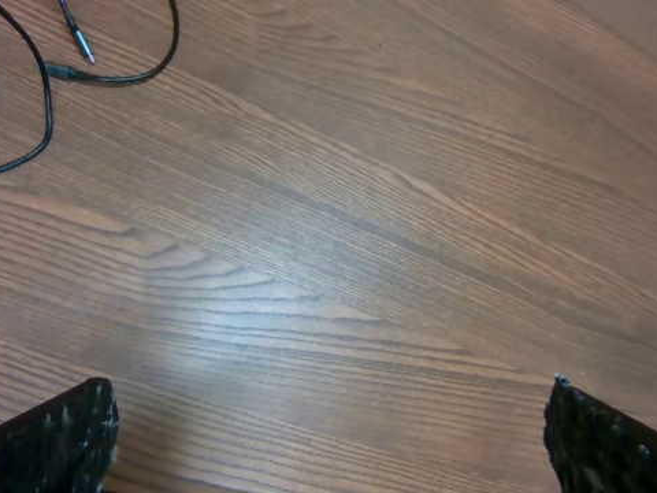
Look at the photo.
The spot at pixel <564, 241> appears at a camera distance of 552 millimeters.
The range from the camera to the spot at pixel <617, 85> is 642 millimeters.
For the spot at pixel <263, 204> versus the spot at pixel <534, 28>, the deeper object is the spot at pixel <534, 28>.
The picture puts the spot at pixel <132, 88> at a depth of 415 millimeters.
